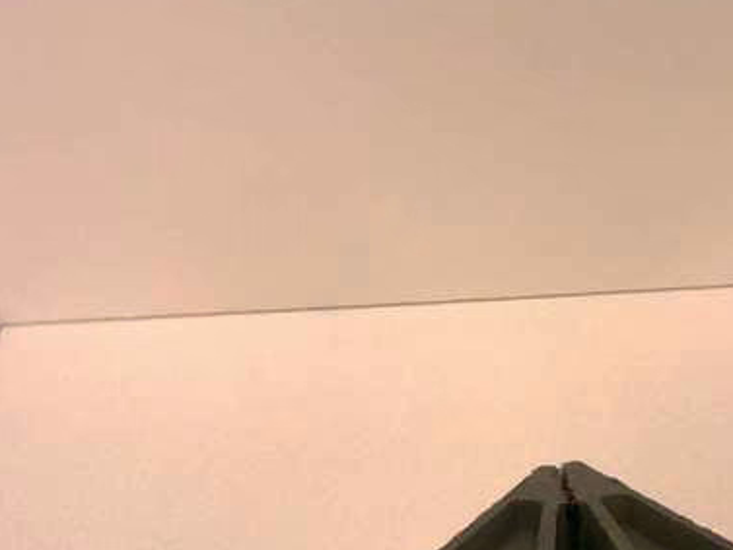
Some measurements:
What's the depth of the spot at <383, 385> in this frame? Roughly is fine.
Maybe 620 millimeters.
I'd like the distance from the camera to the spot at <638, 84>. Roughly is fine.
The depth is 577 millimeters.
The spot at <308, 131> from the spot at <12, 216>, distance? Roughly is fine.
Roughly 216 millimeters.
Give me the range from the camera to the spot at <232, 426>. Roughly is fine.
Around 600 millimeters.
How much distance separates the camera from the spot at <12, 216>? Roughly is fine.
The depth is 638 millimeters.
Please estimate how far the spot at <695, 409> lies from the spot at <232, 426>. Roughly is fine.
329 millimeters or so.
